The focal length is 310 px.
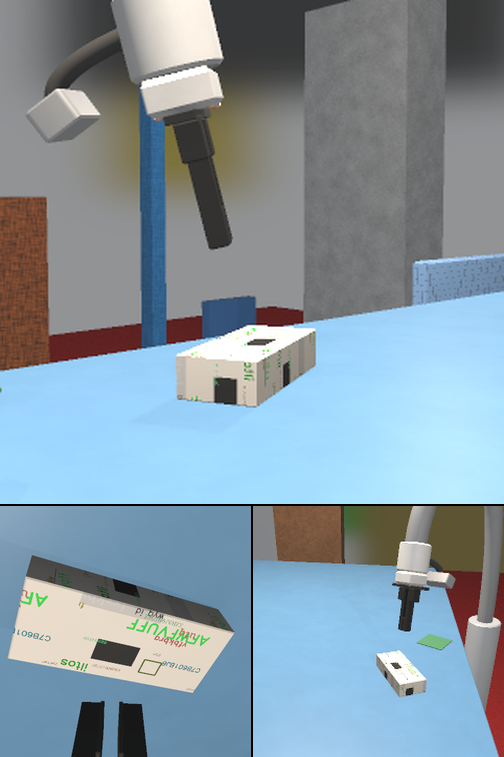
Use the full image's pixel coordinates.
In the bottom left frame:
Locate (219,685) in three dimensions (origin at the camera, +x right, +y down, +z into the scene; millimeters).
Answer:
(80, 46, 263)

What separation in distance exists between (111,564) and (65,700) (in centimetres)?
12.2

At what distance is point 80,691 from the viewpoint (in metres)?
0.246

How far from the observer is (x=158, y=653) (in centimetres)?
19.3

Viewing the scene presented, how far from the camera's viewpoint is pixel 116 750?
29.9 centimetres

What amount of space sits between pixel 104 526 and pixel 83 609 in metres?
0.048

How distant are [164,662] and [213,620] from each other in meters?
0.041

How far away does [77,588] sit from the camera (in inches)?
6.40

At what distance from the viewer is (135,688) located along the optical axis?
25.1cm

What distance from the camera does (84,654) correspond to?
18.6 centimetres

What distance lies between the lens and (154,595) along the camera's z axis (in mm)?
193

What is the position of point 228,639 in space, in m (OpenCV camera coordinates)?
(0.065, 0.005, 0.194)

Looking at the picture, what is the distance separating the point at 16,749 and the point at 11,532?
0.200 m

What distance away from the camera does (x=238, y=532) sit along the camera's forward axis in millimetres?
184

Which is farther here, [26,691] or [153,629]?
[26,691]

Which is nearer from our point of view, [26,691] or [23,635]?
[23,635]
